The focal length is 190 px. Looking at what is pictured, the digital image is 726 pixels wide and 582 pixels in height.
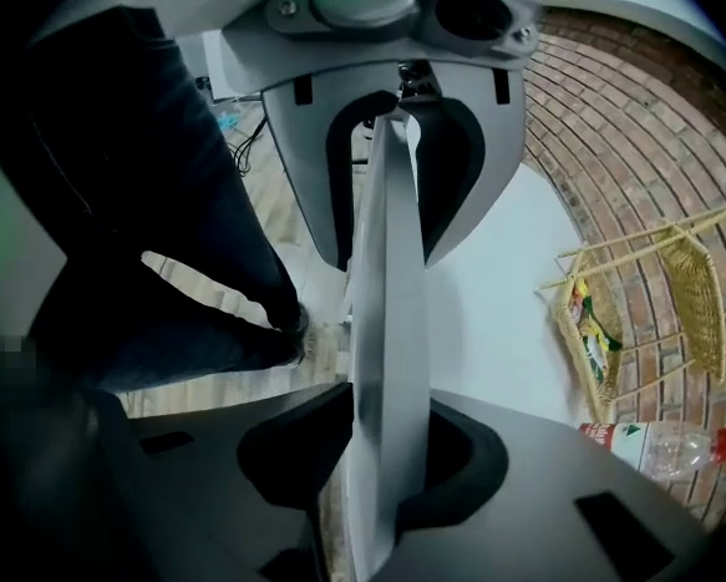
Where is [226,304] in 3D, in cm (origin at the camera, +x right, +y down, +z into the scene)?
(-70.3, 6.6, 86.1)

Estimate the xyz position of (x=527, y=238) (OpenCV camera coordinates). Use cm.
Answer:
(29.2, -9.6, 26.5)

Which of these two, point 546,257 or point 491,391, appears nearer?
point 491,391

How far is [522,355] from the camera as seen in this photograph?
180 mm

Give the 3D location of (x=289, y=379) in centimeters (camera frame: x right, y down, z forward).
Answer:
(-33.8, 40.0, 78.9)

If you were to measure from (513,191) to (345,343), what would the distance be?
834mm

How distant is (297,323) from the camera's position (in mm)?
806

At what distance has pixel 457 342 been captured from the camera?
0.589 ft

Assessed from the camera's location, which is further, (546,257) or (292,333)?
(292,333)

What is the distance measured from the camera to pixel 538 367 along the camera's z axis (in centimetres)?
17.7

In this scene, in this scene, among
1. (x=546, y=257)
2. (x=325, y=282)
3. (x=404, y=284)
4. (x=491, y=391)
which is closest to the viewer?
(x=404, y=284)

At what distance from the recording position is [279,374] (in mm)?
790

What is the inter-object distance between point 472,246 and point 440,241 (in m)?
0.18

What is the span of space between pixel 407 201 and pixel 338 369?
2.793ft

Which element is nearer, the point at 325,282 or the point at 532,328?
the point at 532,328

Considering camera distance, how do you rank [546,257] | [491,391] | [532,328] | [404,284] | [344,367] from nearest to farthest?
[404,284]
[491,391]
[532,328]
[546,257]
[344,367]

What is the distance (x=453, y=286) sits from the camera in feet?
0.67

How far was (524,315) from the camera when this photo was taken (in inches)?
7.92

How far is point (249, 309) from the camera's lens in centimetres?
86.7

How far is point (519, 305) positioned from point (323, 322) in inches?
31.69

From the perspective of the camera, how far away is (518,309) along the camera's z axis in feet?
0.67

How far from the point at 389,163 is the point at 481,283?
180 mm

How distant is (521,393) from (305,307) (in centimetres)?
87.6
